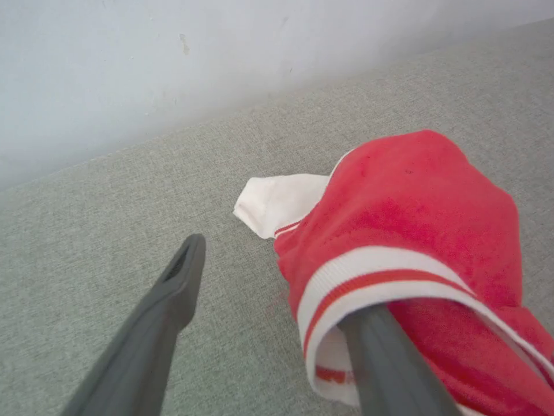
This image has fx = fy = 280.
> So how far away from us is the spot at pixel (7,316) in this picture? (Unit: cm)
It's 13.8 centimeters away.
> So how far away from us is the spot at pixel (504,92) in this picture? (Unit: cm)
It's 26.4 centimeters away.
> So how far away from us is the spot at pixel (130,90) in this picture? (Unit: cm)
It's 26.8 centimeters away.
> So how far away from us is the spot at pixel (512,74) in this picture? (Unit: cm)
It's 28.4 centimeters away.
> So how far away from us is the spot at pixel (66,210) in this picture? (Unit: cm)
It's 17.5 centimeters away.
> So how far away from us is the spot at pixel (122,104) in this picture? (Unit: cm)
It's 27.8 centimeters away.
